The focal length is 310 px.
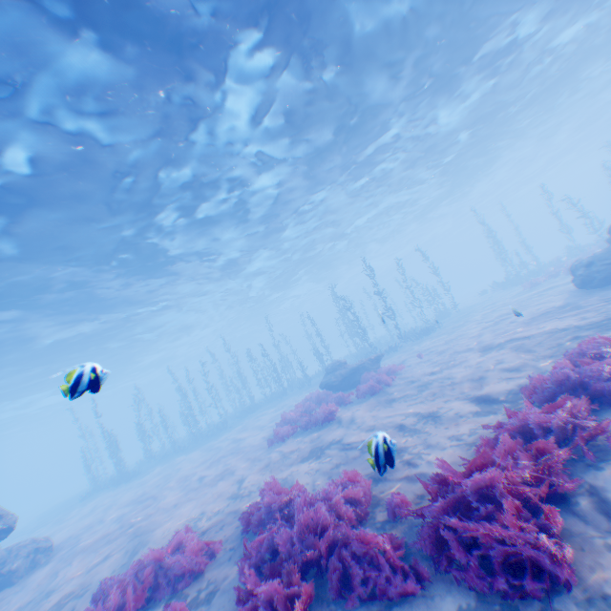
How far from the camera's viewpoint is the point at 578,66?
21.9m

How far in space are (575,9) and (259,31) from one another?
58.6 feet

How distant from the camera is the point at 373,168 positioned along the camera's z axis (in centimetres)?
2222

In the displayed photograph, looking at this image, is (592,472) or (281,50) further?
(281,50)

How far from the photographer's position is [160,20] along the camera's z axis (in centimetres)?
835

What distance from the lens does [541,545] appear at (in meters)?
2.94

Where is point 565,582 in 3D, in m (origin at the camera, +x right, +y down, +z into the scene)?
(2.31, 2.46, 2.71)

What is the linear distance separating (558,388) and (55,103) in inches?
574

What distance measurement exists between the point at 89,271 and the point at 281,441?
14.9 m

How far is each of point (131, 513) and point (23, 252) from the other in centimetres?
1276

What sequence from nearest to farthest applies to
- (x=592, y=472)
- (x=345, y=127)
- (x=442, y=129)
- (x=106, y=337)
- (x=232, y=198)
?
(x=592, y=472) → (x=345, y=127) → (x=232, y=198) → (x=442, y=129) → (x=106, y=337)

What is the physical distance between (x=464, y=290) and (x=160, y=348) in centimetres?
6123

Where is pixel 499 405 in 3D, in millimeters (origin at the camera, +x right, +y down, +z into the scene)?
(4312, 2215, 6781)

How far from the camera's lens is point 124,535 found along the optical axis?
10.7 meters

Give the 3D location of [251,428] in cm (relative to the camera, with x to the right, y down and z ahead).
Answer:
(-363, 826, 2058)

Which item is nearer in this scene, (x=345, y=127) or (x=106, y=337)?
(x=345, y=127)

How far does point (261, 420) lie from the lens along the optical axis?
21938mm

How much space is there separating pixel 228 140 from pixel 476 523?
1495cm

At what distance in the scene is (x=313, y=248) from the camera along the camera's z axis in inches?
1315

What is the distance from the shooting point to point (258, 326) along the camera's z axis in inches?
2675

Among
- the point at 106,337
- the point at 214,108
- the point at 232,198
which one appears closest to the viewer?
the point at 214,108

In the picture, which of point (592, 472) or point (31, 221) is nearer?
point (592, 472)

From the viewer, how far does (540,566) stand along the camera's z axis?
2771mm
